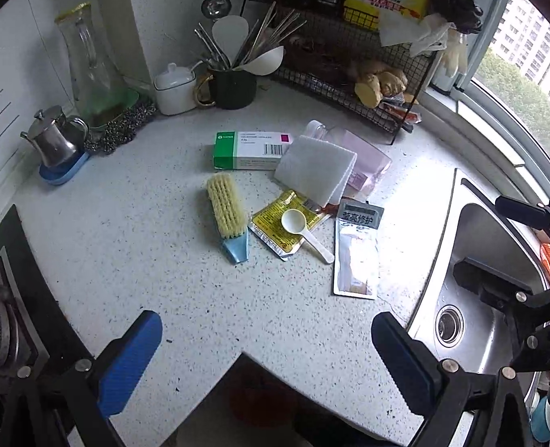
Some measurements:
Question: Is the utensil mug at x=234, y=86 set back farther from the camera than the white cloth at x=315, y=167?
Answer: yes

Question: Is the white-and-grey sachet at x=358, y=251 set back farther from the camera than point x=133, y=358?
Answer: yes

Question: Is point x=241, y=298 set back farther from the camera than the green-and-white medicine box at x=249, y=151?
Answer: no

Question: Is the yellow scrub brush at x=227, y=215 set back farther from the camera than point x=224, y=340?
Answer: yes

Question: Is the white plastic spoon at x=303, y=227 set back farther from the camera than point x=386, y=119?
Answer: no

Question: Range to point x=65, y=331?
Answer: 204 millimetres

